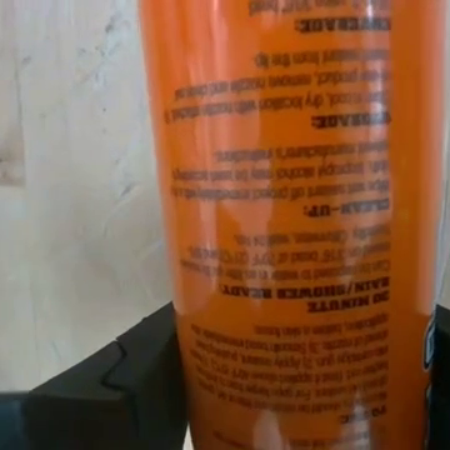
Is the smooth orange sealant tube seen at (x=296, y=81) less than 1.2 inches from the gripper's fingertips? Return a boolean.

False

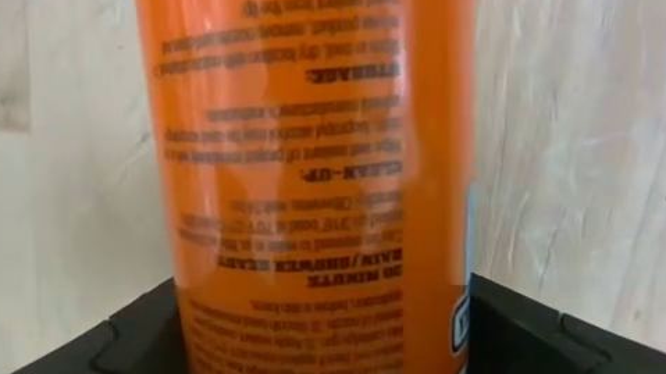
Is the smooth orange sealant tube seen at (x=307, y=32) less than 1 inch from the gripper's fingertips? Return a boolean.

False

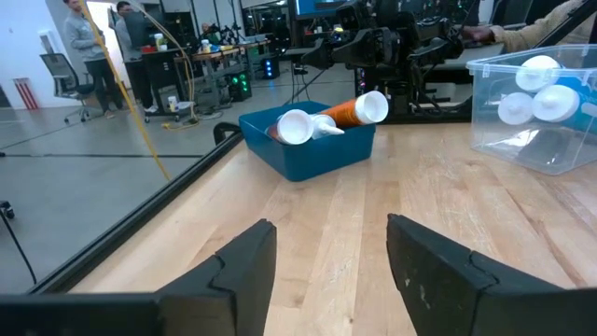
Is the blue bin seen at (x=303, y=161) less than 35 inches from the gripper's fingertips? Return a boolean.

True

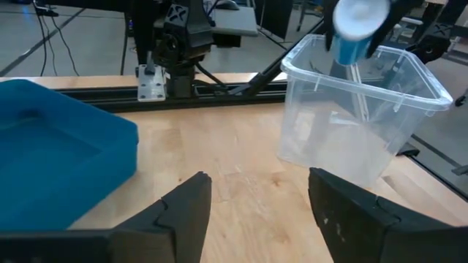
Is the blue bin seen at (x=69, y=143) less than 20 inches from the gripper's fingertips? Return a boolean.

True

